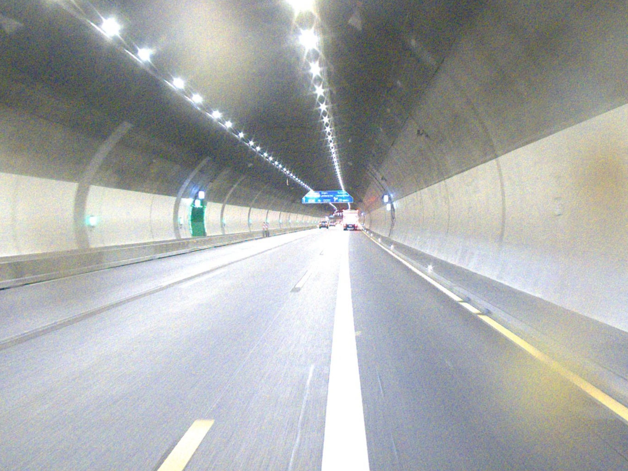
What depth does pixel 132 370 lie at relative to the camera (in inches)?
298

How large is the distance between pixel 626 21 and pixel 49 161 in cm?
2662

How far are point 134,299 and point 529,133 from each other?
8.56m

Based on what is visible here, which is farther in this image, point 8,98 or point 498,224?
point 8,98

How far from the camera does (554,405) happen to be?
20.1ft

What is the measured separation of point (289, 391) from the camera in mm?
6781

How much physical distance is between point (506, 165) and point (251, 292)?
6.98 m

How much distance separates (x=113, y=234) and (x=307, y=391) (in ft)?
117

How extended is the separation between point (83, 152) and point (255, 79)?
8.74 meters

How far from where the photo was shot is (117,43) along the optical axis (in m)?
25.7

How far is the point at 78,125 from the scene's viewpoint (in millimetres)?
31138

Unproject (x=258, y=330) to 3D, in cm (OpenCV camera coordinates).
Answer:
(-77, 127, 1044)

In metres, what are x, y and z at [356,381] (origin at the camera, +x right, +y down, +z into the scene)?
(0.41, 1.34, 7.12)

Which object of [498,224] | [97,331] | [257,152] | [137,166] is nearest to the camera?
[97,331]

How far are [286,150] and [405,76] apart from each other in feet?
161

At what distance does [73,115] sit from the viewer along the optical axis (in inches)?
1183

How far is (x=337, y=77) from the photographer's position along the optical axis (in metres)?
31.2

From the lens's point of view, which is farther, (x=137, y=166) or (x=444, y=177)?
(x=137, y=166)

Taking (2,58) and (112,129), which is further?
(112,129)

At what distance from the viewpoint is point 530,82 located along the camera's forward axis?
13.6 m

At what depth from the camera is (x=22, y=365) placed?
7868mm

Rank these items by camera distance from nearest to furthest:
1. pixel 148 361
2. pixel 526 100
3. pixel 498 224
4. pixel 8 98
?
pixel 148 361, pixel 526 100, pixel 498 224, pixel 8 98

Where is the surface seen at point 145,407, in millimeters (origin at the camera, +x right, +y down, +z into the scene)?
(-1386, 1352, 6222)
